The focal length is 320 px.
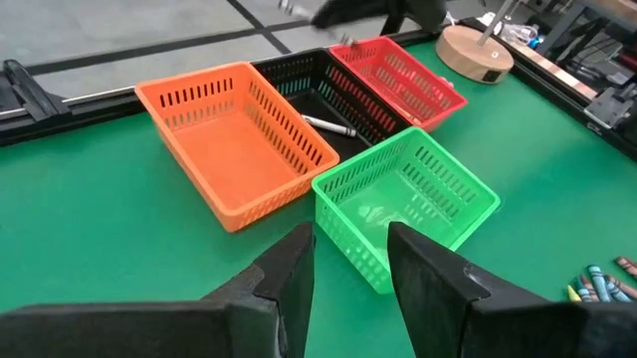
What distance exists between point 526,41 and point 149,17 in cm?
179.6

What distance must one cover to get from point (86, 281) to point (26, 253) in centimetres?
4.8

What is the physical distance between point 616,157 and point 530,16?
2.763 m

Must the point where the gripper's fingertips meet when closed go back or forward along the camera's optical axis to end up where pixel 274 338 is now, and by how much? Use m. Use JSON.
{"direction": "back", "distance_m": 0.054}

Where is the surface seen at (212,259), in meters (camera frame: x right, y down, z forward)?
(-0.088, 0.063, 0.259)

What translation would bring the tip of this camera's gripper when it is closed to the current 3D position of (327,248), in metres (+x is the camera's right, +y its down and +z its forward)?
(-0.004, 0.042, 0.183)

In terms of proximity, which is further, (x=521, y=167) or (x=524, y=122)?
(x=524, y=122)

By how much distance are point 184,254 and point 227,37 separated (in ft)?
5.888

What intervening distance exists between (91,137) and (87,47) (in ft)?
5.176

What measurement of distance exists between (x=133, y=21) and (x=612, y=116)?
1991mm

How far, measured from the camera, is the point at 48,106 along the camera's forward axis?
0.274 metres

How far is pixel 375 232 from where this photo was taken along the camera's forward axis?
31.2 cm

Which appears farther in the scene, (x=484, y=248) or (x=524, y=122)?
(x=524, y=122)

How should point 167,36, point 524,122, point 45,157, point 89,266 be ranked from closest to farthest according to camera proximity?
point 89,266 < point 45,157 < point 524,122 < point 167,36

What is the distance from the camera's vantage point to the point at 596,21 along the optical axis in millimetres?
1900

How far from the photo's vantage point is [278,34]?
1909mm

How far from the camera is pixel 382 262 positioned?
233 mm

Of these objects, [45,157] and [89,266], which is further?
[45,157]

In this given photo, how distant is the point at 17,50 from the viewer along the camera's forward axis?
137.7cm

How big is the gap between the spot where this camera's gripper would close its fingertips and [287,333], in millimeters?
49

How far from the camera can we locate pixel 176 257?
0.253m

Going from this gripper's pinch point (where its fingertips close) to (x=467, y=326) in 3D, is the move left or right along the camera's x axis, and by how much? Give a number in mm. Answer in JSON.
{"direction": "right", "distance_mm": 17}

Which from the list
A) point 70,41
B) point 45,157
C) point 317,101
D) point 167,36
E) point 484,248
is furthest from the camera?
point 167,36

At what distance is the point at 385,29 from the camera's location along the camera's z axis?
2.033 ft

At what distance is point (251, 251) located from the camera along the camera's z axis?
0.272 m

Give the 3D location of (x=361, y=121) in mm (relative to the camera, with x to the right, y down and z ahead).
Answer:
(48, -71, 385)

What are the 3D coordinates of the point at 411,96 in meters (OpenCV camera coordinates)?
(0.127, -0.118, 0.453)
